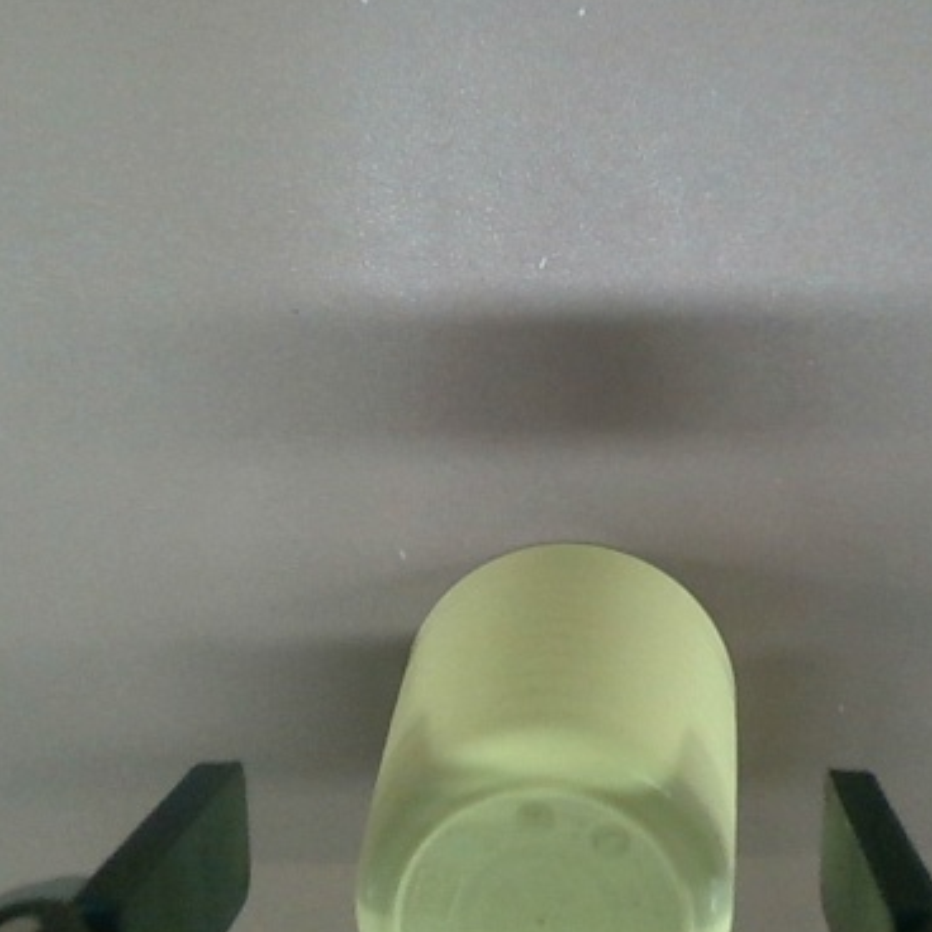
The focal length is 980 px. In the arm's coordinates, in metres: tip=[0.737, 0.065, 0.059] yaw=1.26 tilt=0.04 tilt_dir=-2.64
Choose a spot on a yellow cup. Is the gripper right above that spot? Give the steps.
Yellow cup: at (543, 895)
Going straight down, the gripper lands at: (544, 793)
Error right in the image: about 0.002 m
Error up in the image: about -0.004 m
Image right, in the arm's axes = (cos(yaw), sin(yaw)) = (cos(1.26), sin(1.26)) = (0.306, 0.952)
Image up, in the arm's axes = (-sin(yaw), cos(yaw)) = (-0.952, 0.306)
Move = error right * image right + error up * image up = 0.002 * (0.306, 0.952) + (-0.004) * (-0.952, 0.306) = (0.004, 0.001) m
Goal = tip + move = (0.737, 0.065) + (0.004, 0.001) = (0.741, 0.066) m
Length of the move = sqrt(0.004^2 + 0.001^2) = 0.004 m
Lined up (within 0.02 m)? 0.004 < 0.02, so yes
